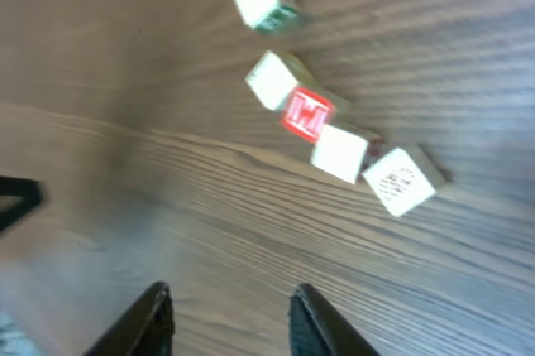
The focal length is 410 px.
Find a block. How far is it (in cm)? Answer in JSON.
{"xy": [405, 181], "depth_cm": 23.1}
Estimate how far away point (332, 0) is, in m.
0.28
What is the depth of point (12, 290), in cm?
75.6
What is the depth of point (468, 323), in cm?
24.2
